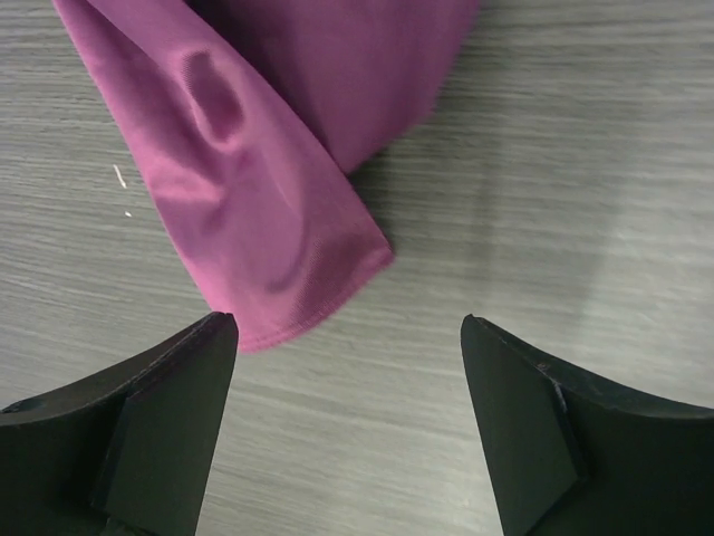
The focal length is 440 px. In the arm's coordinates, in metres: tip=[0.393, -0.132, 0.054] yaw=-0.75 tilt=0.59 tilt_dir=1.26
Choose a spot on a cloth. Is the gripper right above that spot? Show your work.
Cloth: at (247, 105)
Where the gripper would land: (374, 283)
Gap right in the picture ≈ -0.034 m
Gap up in the picture ≈ 0.070 m
Picture right, in the arm's axes = (cos(yaw), sin(yaw)) = (cos(-0.75), sin(-0.75)) = (0.732, -0.682)
Picture up, in the arm's axes = (-sin(yaw), cos(yaw)) = (0.682, 0.732)
Move = gap right · picture right + gap up · picture up = -0.034 · (0.732, -0.682) + 0.070 · (0.682, 0.732) = (0.023, 0.074) m
Target = tip + move = (0.393, -0.132) + (0.023, 0.074) = (0.416, -0.058) m
Length of the move = √(0.023² + 0.074²) = 0.077 m
Lined up (within 0.02 m)? 0.077 ≥ 0.02, so no
